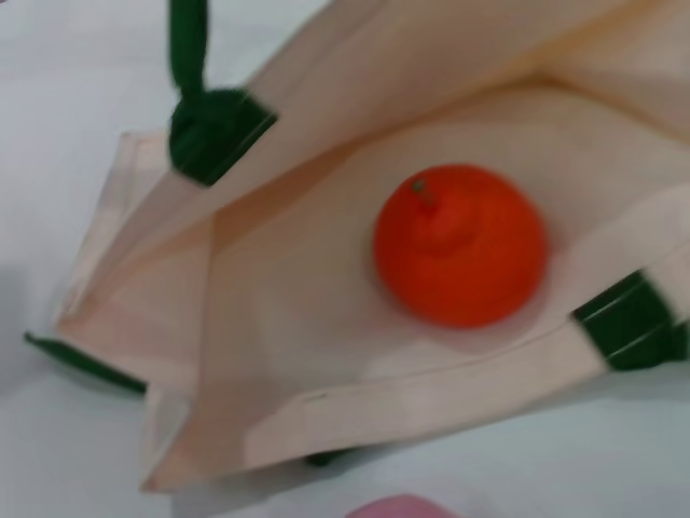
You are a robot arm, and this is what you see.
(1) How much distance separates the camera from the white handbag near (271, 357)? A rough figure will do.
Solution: about 13in
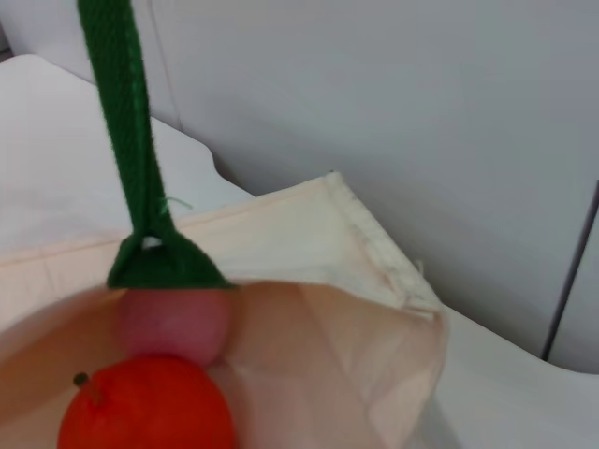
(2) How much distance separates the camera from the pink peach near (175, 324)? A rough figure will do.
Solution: about 13in
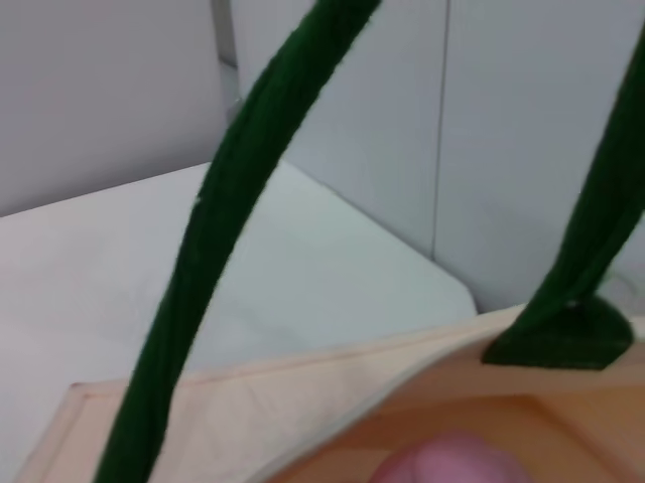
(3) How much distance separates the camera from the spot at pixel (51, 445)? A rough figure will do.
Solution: about 15in
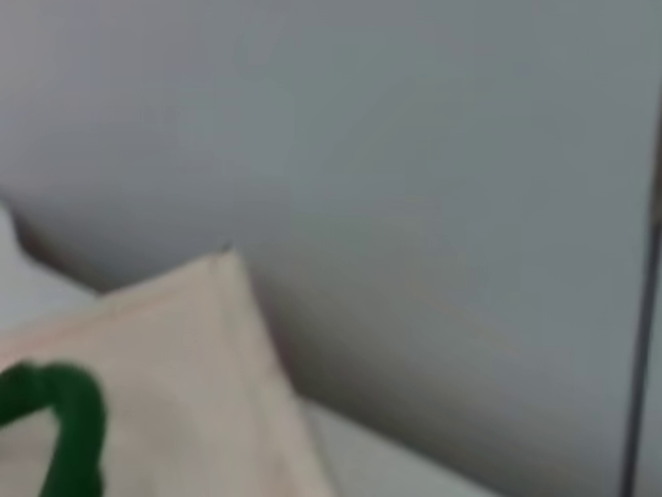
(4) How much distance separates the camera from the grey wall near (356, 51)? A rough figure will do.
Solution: about 14in
